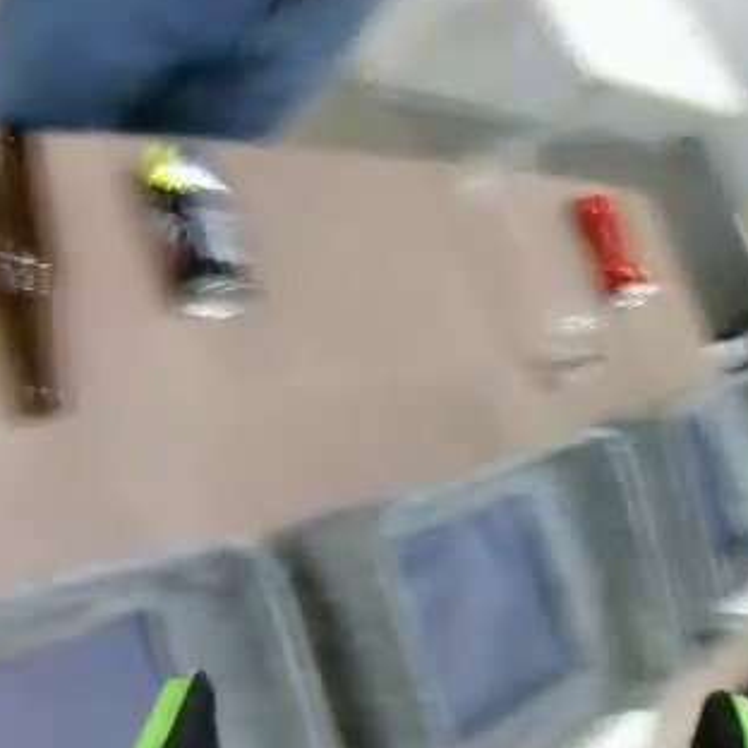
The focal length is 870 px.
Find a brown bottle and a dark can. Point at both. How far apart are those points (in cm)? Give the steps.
Brown bottle: at (10, 255), depth ≈ 47.4 cm
Dark can: at (192, 207), depth ≈ 56.7 cm
Difference in the image plane ≈ 10.6 cm
Depth difference = 56.7 - 47.4 = 9.3 cm
Distance = √(difference in the image plane² + depth difference²) = √(10.6² + 9.3²) = 14.1 cm
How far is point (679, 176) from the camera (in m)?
3.179
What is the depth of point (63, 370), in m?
0.525
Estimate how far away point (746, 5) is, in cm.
251.2
